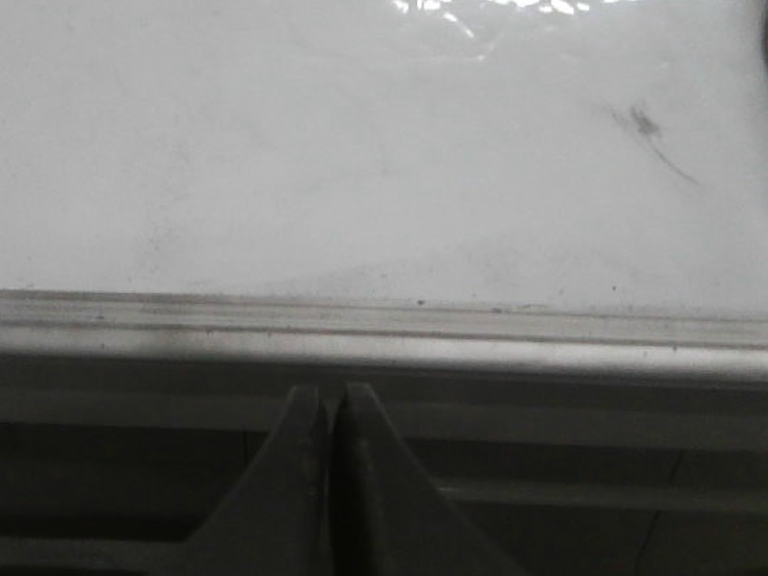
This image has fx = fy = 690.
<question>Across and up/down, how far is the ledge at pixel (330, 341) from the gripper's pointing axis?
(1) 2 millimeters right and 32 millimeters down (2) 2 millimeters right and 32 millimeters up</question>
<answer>1</answer>
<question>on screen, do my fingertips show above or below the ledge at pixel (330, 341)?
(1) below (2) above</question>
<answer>1</answer>
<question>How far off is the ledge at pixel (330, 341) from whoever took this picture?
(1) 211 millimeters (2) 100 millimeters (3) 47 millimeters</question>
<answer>1</answer>
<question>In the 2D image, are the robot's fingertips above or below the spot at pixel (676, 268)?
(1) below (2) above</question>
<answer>1</answer>
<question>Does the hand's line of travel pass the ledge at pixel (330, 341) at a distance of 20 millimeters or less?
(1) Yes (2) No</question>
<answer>2</answer>
